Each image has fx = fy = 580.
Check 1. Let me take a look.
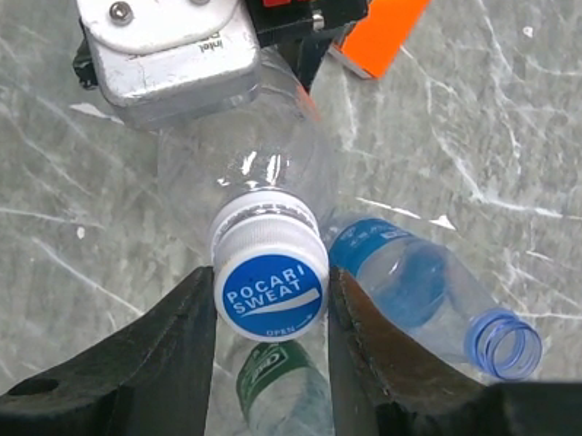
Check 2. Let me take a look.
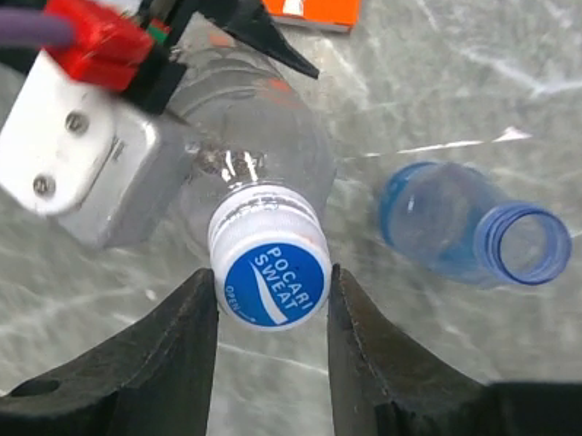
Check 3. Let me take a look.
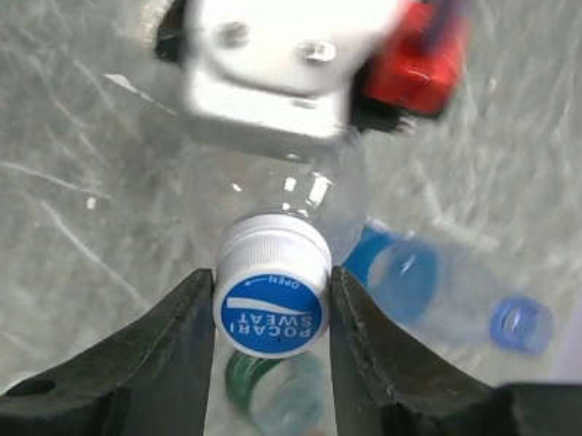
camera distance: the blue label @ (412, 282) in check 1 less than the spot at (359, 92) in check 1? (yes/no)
yes
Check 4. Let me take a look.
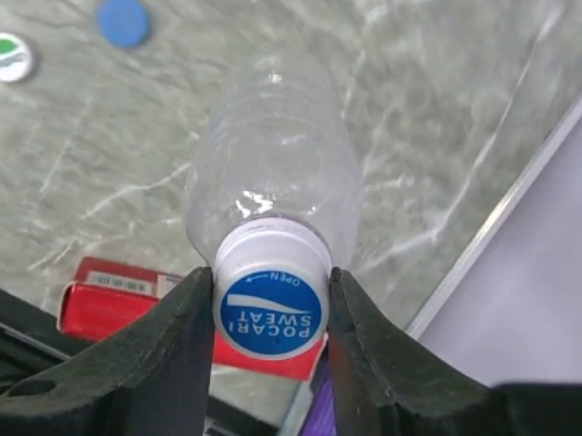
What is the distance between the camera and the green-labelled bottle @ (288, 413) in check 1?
0.363 m.
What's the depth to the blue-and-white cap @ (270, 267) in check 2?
Close to 0.137 m.
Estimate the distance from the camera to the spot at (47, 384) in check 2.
It's about 0.076 m away.
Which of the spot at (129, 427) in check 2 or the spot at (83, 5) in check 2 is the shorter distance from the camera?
Pretty sure it's the spot at (129, 427) in check 2.
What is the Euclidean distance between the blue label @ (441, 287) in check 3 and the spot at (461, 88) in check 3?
Roughly 0.262 m in a straight line.
